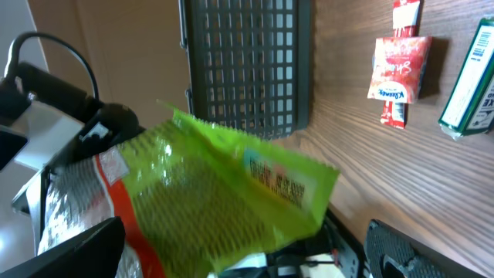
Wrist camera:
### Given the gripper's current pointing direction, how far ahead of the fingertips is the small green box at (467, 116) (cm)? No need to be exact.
14 centimetres

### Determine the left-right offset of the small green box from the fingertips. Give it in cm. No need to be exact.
Right by 20 centimetres

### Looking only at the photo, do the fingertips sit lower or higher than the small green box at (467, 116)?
Lower

